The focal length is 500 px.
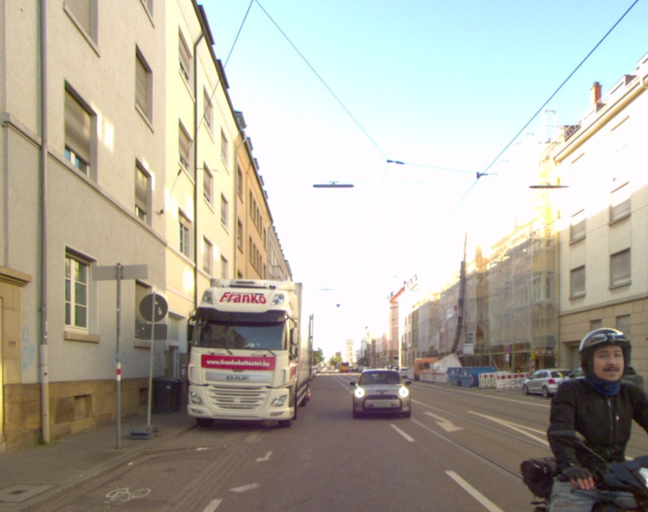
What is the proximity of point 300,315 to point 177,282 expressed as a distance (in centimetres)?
622

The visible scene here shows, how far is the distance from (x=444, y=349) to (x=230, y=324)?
44.6 meters

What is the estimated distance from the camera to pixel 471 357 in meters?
43.8

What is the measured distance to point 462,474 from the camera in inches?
268

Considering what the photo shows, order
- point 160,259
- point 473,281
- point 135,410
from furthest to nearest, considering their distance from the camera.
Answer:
point 473,281, point 160,259, point 135,410

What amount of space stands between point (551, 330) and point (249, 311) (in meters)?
24.7

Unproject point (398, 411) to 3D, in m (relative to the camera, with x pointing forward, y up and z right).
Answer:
(13.54, -4.42, 2.14)

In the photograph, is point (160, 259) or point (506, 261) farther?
point (506, 261)

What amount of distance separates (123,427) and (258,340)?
4262 millimetres

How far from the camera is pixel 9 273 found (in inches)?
343

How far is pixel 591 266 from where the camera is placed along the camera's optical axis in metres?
27.4

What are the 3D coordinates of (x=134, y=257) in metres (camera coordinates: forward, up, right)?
(14.23, -0.16, -5.13)

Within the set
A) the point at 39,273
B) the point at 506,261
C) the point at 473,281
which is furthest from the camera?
the point at 473,281

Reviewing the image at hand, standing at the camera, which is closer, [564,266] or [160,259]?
[160,259]

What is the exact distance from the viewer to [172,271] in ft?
57.9

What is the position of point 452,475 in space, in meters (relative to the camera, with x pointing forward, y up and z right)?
(6.76, -3.22, 1.91)

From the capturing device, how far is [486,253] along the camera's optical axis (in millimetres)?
42525

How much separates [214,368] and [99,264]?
3623 millimetres

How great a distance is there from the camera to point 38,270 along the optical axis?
9341mm

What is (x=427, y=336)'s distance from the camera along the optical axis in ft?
201

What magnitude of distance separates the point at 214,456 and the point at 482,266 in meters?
40.7

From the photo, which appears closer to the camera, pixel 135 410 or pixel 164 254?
pixel 135 410

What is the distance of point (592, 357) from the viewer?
26.2m
